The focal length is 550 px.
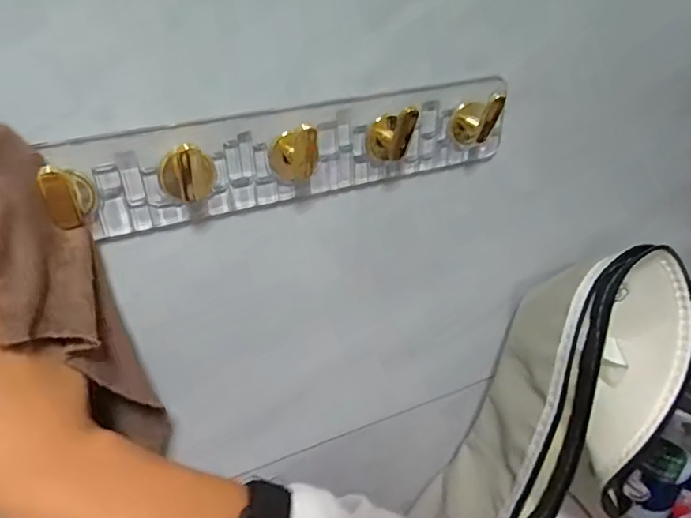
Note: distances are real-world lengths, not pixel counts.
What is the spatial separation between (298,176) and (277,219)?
32mm

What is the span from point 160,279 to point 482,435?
0.336 metres

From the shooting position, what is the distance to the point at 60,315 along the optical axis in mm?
265

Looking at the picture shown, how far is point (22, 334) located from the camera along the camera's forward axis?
0.248 m

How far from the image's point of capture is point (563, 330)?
417 millimetres

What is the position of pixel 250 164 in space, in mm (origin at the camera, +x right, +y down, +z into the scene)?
(-54, -54, 314)

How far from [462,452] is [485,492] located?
41 millimetres

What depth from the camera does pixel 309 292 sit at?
0.394m

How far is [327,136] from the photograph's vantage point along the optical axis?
0.324m

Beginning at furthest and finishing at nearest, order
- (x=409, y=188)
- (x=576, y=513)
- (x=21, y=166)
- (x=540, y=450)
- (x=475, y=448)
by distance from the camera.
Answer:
(x=576, y=513) > (x=475, y=448) > (x=540, y=450) > (x=409, y=188) > (x=21, y=166)

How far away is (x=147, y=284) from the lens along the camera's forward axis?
0.325 meters

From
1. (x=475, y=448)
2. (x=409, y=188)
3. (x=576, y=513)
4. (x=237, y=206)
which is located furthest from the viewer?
(x=576, y=513)

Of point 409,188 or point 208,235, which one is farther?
point 409,188

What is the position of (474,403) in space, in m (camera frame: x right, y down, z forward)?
(0.121, 0.135, 0.516)

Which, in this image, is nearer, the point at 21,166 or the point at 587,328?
the point at 21,166

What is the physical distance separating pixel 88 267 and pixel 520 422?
0.351m

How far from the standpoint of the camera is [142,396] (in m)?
0.315

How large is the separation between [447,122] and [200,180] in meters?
0.159

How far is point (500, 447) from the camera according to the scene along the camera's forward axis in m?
0.497

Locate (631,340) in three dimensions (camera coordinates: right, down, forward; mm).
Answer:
(267, 76, 509)

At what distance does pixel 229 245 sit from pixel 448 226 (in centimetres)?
16.4

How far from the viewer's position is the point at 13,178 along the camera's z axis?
24.9 cm

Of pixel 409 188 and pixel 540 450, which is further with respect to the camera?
pixel 540 450
